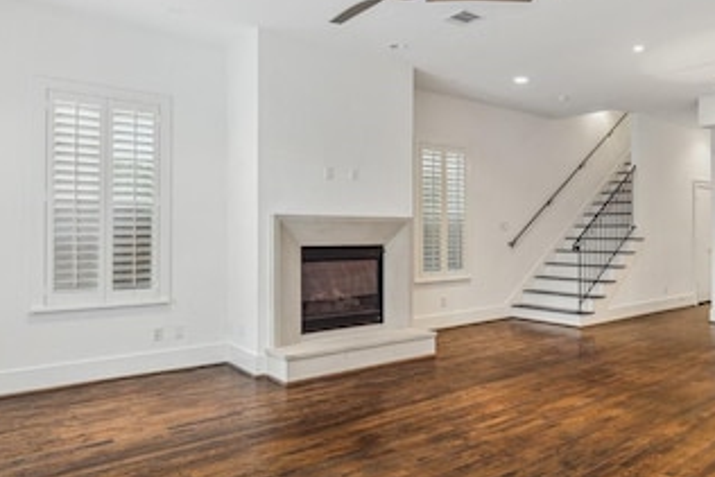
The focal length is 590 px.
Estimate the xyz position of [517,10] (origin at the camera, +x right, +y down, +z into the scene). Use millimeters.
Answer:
(1359, -1913, 4739)

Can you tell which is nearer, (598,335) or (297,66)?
(297,66)

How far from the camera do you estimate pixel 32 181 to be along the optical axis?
5.53 meters

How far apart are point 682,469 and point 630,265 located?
226 inches

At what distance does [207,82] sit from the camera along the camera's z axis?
6273 millimetres

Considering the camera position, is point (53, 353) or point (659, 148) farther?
point (659, 148)

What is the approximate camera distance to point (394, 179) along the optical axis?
6443 mm

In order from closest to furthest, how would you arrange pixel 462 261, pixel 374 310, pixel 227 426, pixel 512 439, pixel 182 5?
pixel 512 439 < pixel 227 426 < pixel 182 5 < pixel 374 310 < pixel 462 261

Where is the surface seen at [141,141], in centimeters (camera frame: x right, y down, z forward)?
(-186, -90, 597)

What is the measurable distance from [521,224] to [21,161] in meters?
6.18

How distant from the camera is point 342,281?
20.8ft

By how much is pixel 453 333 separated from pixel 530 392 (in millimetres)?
2855

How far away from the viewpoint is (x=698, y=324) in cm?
747

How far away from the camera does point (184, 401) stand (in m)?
5.07

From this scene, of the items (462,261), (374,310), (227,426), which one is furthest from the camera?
(462,261)

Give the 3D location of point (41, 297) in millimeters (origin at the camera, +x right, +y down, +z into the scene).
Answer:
(-2476, 479, 5581)

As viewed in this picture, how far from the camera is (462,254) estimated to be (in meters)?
8.12

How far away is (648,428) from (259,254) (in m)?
3.68

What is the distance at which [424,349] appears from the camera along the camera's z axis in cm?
624

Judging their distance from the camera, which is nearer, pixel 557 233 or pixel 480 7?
pixel 480 7

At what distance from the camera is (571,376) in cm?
513

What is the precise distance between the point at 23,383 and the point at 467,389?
360cm

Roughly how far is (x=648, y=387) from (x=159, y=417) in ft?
12.5
